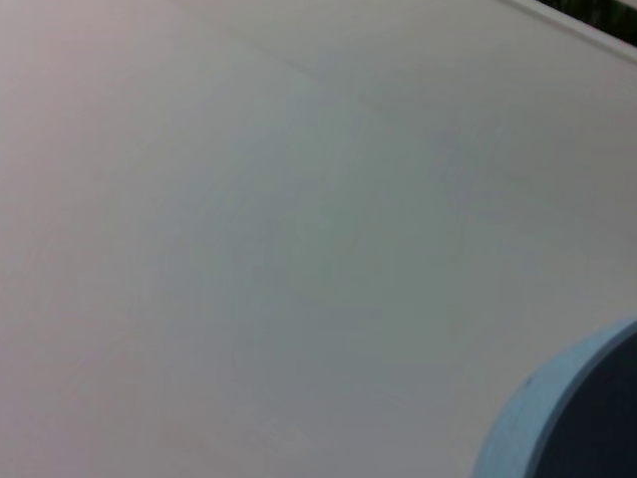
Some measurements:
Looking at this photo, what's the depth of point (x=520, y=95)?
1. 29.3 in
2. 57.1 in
1
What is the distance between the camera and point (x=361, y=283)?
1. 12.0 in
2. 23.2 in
2
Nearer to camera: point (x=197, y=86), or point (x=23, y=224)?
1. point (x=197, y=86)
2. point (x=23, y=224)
2
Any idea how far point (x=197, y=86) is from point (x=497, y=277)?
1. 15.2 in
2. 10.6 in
1
